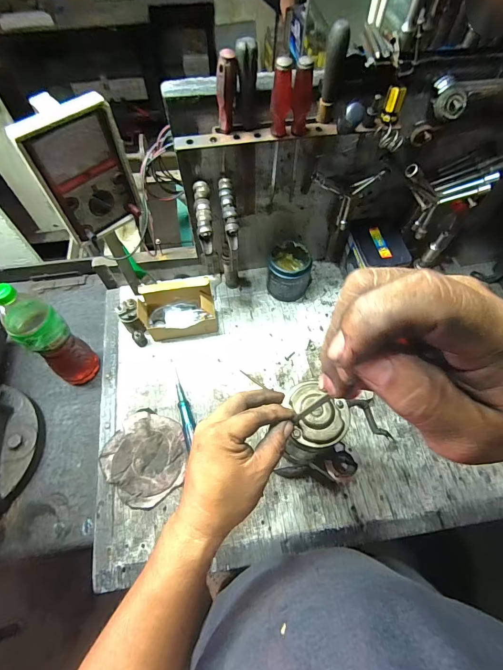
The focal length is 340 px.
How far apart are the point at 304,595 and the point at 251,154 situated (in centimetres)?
56.4

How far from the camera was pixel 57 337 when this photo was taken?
23.12 inches

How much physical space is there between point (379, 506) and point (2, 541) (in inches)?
25.07

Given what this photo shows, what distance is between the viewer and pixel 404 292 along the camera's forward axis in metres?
0.125

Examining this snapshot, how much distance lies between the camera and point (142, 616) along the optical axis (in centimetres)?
28.8

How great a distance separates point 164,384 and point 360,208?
1.725ft

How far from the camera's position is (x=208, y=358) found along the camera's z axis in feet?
2.323

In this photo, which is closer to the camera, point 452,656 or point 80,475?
point 452,656

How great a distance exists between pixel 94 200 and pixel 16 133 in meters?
0.125

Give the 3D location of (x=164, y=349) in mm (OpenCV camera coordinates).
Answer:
(-184, 30, 716)

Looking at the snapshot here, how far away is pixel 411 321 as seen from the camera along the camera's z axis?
12.2 cm

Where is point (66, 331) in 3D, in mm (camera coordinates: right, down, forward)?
(-332, -7, 610)

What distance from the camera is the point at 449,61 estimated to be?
461 millimetres

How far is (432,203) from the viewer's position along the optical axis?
604 millimetres

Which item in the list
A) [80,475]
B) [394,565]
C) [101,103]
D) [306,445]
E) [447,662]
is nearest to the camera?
[447,662]

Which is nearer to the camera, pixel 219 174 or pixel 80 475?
pixel 219 174

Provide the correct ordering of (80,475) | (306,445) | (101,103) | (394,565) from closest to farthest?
1. (306,445)
2. (101,103)
3. (394,565)
4. (80,475)

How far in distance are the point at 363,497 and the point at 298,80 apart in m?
0.632

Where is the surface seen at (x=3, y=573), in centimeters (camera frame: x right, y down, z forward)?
(-90.4, 86.7, 124.0)

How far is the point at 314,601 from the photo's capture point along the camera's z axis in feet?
0.995

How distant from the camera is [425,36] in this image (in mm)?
430

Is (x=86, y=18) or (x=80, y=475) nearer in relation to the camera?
(x=80, y=475)

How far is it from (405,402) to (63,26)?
2798 mm
